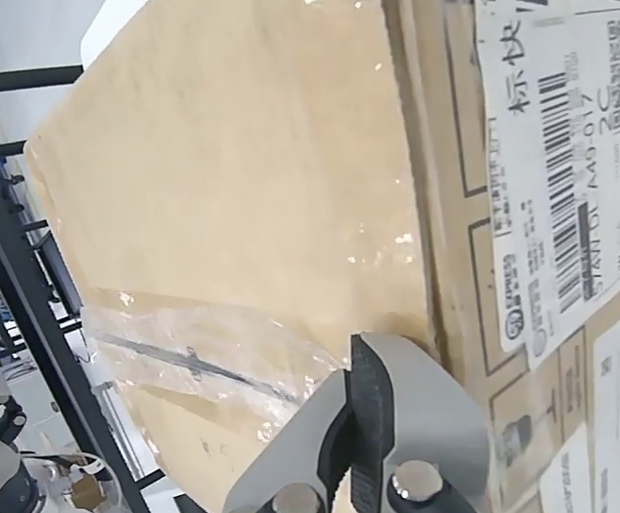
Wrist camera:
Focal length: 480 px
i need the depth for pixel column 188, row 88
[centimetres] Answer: Its depth is about 14 centimetres.
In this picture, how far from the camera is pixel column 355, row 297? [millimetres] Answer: Its depth is about 121 millimetres.
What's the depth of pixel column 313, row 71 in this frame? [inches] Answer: About 4 inches from the camera.
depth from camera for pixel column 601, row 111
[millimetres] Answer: Approximately 129 millimetres.
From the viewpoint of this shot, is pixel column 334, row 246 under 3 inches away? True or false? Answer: false
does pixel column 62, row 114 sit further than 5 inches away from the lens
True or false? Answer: true
